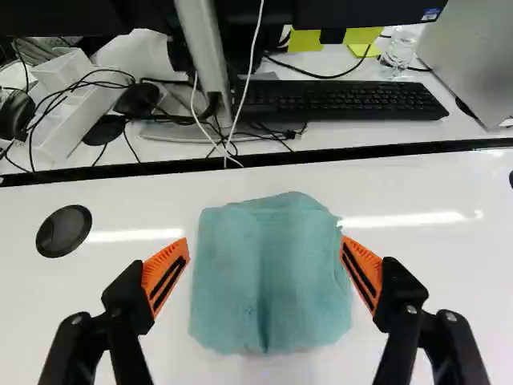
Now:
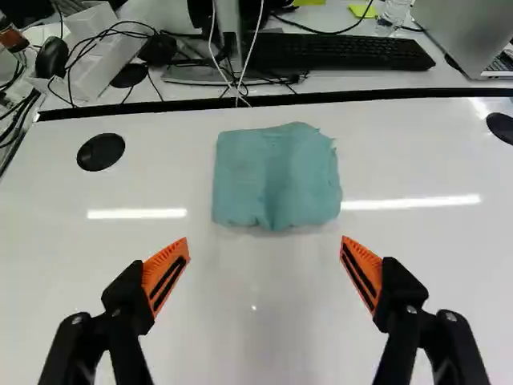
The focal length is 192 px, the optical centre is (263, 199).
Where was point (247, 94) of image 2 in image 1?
[236, 153]
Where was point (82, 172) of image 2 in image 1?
[41, 259]
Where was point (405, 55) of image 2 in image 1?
[413, 105]
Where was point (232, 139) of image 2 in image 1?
[217, 221]
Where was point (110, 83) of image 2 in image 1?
[81, 140]
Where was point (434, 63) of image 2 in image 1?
[446, 113]
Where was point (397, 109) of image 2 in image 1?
[408, 169]
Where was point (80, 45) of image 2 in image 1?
[47, 99]
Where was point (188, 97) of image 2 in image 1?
[170, 157]
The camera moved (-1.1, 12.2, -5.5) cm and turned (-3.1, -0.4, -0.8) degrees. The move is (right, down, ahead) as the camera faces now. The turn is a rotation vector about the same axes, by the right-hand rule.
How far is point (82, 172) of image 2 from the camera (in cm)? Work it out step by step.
Match in image 1: (41, 259)
Lens distortion: too large to triangulate
Depth by eye ≈ 34.3 cm
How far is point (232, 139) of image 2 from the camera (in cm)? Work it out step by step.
Match in image 1: (217, 221)
Lens distortion: small
Corrected for the turn = (217, 221) rotated by (3.1, 0.4, 0.8) degrees = (218, 210)
Disparity in y = 210 - 139 = 71 px
Pixels from centre = 210 - 199 = 11 px
Depth = (focal length · move down - pixels from centre · move ahead) / disparity = (192 · 12.2 - 11 · (-5.5)) / 71 = (2342.4 - (-60.5)) / 71 = 2402.9 / 71 = 33.8 cm
